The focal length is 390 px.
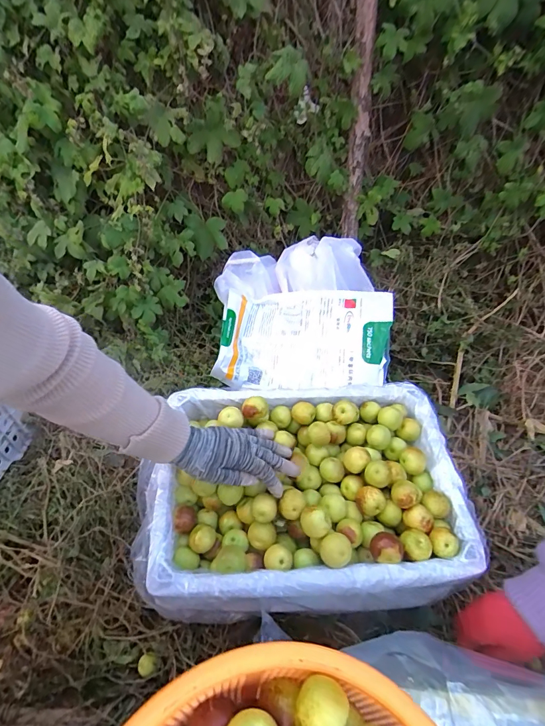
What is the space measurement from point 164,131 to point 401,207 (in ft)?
2.193

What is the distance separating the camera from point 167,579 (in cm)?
44.6

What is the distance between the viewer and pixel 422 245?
3.590 feet

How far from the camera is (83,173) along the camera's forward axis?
85.0 centimetres

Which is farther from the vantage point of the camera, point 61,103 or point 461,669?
point 61,103

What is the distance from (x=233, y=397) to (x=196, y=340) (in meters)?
0.425

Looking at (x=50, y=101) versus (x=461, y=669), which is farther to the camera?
(x=50, y=101)

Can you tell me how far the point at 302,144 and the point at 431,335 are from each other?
0.611m

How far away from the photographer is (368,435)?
0.606 m

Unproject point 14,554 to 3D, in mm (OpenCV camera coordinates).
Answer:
(-384, 285, 578)

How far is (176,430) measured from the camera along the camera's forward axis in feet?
1.527

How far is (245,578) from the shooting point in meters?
0.458

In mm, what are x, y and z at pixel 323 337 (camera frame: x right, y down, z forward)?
(119, -60, 906)

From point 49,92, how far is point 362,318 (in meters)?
0.822

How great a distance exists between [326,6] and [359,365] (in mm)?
854

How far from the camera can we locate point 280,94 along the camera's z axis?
94.0 cm

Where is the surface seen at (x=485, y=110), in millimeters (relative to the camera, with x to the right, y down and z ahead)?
(470, -557, 854)

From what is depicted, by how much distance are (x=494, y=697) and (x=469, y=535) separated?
0.587ft

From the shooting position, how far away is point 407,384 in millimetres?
653

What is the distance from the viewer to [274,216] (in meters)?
1.026

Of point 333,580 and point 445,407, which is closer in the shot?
point 333,580

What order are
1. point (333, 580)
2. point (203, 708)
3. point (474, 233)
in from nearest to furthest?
1. point (203, 708)
2. point (333, 580)
3. point (474, 233)

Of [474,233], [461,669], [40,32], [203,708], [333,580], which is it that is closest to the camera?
[203,708]
